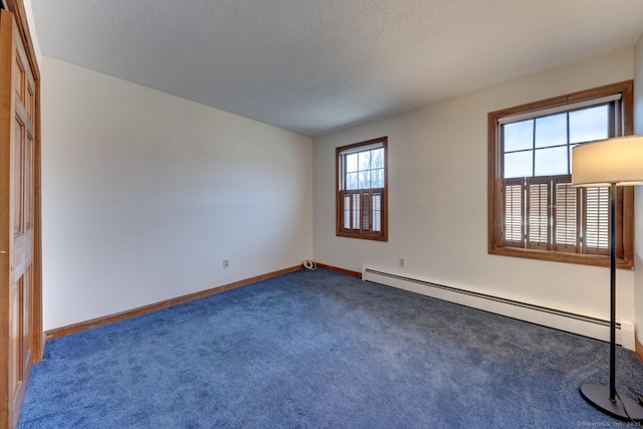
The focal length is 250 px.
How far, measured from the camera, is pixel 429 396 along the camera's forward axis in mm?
1559

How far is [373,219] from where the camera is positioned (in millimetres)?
3992

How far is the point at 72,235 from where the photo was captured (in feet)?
7.71

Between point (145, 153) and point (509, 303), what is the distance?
4.26m

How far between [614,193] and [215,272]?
3817 mm

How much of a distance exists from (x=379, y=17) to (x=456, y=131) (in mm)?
1838

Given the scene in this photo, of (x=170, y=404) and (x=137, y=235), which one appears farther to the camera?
(x=137, y=235)

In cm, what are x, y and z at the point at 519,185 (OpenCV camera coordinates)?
(211, -31, 265)

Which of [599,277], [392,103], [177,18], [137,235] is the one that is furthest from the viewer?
[392,103]

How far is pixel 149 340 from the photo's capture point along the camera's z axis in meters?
2.22

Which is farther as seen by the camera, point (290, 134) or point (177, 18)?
point (290, 134)

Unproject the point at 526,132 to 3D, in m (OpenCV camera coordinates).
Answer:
(2.18, -0.87, 2.65)

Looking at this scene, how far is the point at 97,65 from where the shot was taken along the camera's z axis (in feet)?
7.73

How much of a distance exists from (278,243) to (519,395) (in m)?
3.42

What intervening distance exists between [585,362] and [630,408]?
0.51 metres

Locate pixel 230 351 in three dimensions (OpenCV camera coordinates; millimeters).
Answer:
(-748, 1123, 2055)

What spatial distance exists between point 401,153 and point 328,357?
2804 mm

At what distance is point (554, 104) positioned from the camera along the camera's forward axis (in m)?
2.43

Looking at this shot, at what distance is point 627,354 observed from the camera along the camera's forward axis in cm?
196

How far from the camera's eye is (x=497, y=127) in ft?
9.14

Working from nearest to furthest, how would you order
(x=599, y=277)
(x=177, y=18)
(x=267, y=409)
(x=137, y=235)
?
(x=267, y=409) → (x=177, y=18) → (x=599, y=277) → (x=137, y=235)

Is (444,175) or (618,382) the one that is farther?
(444,175)

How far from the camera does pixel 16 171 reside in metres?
1.43
